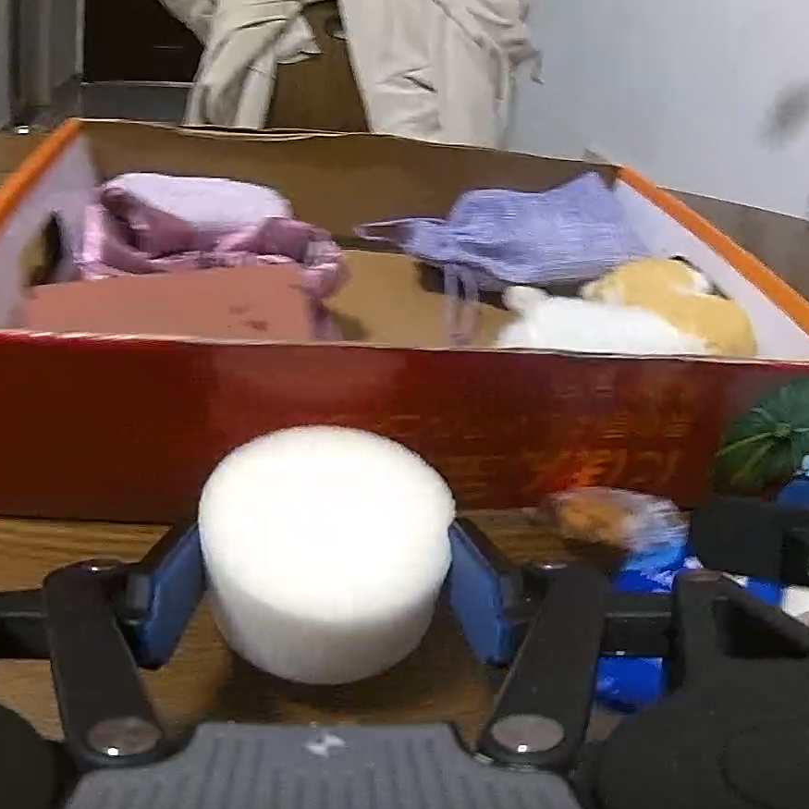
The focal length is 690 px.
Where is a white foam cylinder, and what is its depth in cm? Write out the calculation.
Position in the image: (325, 552)
Edges: (202, 555), (451, 555)
Size in the image = 451 - 202 = 249 px
Real size: about 5.1 cm
Depth = focal length * real size / size in the image = 690 * 5.1 / 249 = 14.1 cm
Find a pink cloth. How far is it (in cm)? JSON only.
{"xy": [196, 239], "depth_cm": 28.4}
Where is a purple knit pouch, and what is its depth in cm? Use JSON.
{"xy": [526, 229], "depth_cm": 34.6}
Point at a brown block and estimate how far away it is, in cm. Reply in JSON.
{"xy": [165, 307], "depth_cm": 22.6}
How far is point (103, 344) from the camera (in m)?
0.167
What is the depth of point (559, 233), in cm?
34.0
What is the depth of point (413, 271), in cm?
38.3
